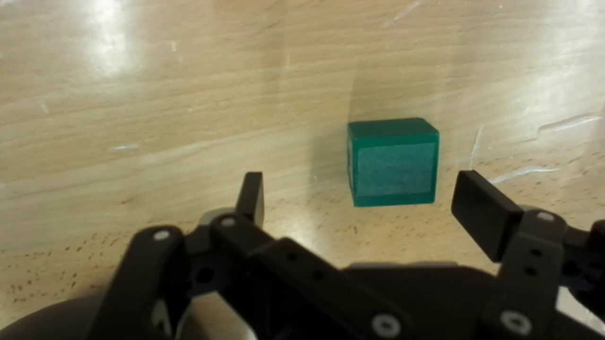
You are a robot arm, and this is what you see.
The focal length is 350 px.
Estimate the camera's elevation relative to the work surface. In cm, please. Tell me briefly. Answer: It's 17.5 cm up.
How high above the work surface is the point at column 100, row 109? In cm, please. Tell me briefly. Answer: It's 0.0 cm up.
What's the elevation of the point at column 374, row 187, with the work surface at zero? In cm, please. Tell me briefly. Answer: It's 3.4 cm up.
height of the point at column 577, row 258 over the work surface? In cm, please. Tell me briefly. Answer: Its height is 8.4 cm.
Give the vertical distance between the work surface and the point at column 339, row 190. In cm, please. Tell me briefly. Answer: Its height is 0.0 cm.
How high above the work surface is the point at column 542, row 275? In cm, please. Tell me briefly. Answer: It's 10.7 cm up.
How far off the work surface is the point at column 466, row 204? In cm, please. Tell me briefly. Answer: It's 3.8 cm up.
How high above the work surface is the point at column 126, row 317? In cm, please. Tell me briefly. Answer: It's 11.8 cm up.
